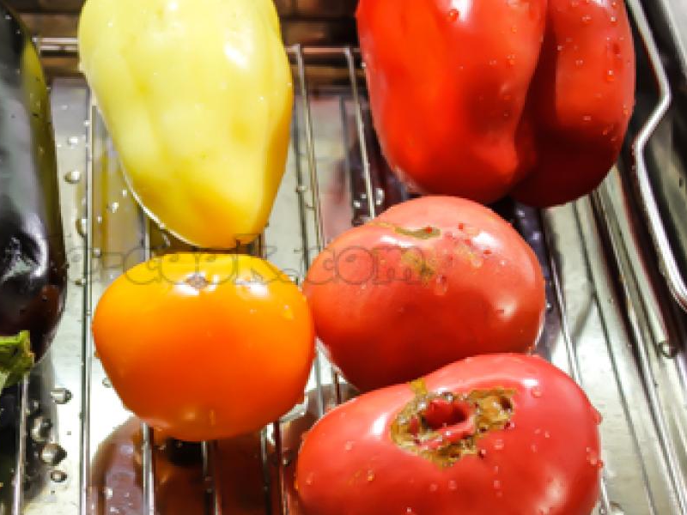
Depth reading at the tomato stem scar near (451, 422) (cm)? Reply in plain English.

The z-distance from the camera to the tomato stem scar near (451, 422) is 56.5 cm.

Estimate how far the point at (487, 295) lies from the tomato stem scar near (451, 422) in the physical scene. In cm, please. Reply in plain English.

The distance of the tomato stem scar near (451, 422) from the point at (487, 295) is about 5.8 cm.

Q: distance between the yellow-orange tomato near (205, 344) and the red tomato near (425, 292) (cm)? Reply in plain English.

The vector from the yellow-orange tomato near (205, 344) to the red tomato near (425, 292) has a length of 7.9 cm.

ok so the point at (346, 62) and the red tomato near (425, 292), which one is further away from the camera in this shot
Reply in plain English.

Checking the point at (346, 62) against the red tomato near (425, 292), the farther from the camera turns out to be the point at (346, 62).

